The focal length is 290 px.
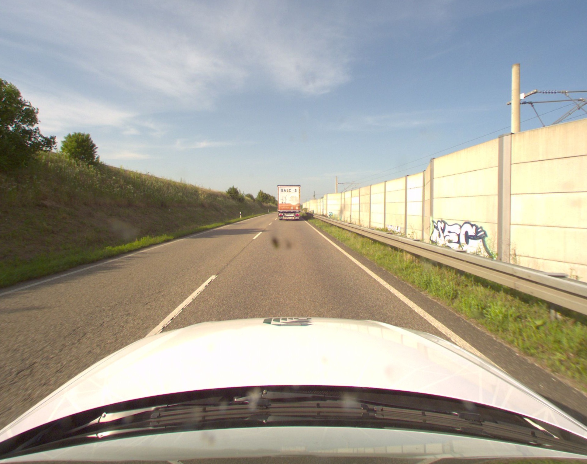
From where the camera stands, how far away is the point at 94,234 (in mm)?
13230

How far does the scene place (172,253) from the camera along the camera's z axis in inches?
400

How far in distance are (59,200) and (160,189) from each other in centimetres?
1545

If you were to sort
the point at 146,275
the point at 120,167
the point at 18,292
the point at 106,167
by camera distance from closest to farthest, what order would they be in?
the point at 18,292 < the point at 146,275 < the point at 106,167 < the point at 120,167

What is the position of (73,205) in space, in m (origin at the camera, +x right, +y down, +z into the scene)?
(-11.40, -1.37, 14.74)

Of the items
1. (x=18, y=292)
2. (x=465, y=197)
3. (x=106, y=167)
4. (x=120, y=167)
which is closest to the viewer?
(x=18, y=292)

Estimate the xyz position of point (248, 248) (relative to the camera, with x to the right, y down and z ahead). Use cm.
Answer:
(-176, 59, 1144)

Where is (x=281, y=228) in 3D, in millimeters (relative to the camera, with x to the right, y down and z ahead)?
(-957, -266, 21495)

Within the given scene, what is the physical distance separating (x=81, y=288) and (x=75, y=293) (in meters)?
0.48

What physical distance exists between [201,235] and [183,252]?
703 cm

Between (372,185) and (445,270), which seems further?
(372,185)

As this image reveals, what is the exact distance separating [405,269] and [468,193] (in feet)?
24.1

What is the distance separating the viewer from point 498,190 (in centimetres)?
1059

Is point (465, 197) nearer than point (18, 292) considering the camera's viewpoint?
No

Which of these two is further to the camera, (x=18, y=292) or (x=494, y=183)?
(x=494, y=183)

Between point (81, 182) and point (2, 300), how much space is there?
15.9 m

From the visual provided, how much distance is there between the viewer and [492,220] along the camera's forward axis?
1100cm

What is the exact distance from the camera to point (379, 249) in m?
10.1

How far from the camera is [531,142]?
372 inches

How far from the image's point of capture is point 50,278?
6701 mm

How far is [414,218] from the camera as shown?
21.9 m

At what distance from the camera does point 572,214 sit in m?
8.71

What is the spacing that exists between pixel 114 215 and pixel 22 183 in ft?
15.6
